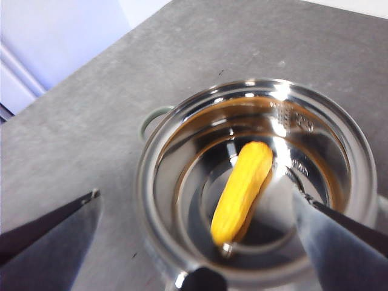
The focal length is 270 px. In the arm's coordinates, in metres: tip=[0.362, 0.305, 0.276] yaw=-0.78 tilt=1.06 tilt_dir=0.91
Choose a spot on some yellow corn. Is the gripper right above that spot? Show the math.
Yellow corn: at (242, 187)
Going straight down, the gripper lands at: (227, 269)
Error right in the picture ≈ 0.020 m
Error up in the picture ≈ 0.095 m
Picture right, in the arm's axes = (cos(yaw), sin(yaw)) = (cos(-0.78), sin(-0.78)) = (0.711, -0.703)
Picture up, in the arm's axes = (-sin(yaw), cos(yaw)) = (0.703, 0.711)
Move = error right · picture right + error up · picture up = 0.020 · (0.711, -0.703) + 0.095 · (0.703, 0.711) = (0.081, 0.053) m
Goal = tip + move = (0.362, 0.305) + (0.081, 0.053) = (0.443, 0.358) m
Length of the move = √(0.081² + 0.053²) = 0.097 m
Lined up (within 0.02 m)? 0.097 ≥ 0.02, so no
